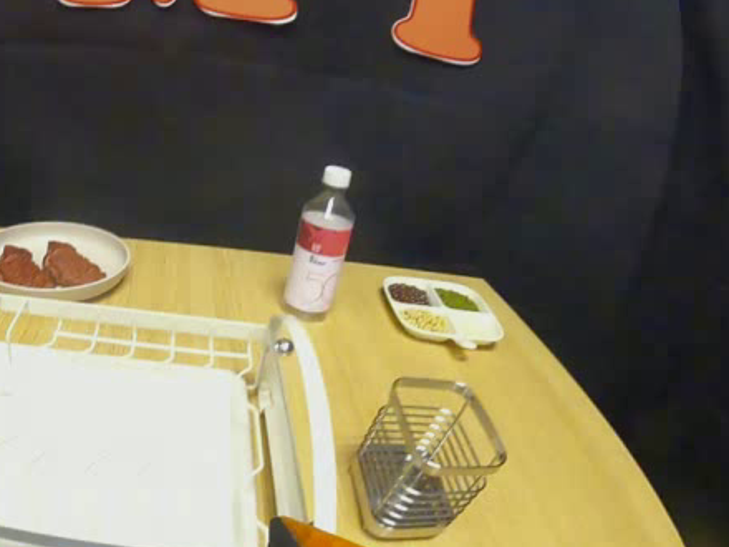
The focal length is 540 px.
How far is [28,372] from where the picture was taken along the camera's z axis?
14.67 inches

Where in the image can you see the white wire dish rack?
(14,423)

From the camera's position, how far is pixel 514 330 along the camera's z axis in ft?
2.376

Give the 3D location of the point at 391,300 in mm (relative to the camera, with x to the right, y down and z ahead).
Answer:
(35, 38, 683)

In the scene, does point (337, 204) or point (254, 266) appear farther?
point (254, 266)

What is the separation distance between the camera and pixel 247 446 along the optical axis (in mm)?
384

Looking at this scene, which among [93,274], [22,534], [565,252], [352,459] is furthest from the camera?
[565,252]

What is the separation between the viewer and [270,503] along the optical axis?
0.341m

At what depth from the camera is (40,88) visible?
64.1 cm

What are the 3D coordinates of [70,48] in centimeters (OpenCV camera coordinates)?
(-37.6, -38.2, 62.9)

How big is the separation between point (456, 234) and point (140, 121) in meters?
0.541

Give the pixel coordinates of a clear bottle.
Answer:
(318, 244)

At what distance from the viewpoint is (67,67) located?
2.100ft

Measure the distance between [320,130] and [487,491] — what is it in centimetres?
59.2

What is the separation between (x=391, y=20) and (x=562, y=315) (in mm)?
648

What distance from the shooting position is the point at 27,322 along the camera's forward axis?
1.435ft

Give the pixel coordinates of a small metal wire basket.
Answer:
(424, 461)

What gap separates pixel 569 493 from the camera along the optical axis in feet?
1.441

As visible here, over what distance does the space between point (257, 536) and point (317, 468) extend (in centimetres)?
10.5

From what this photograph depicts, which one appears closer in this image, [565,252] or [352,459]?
[352,459]

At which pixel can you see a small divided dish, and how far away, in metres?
(444, 309), 0.688 metres
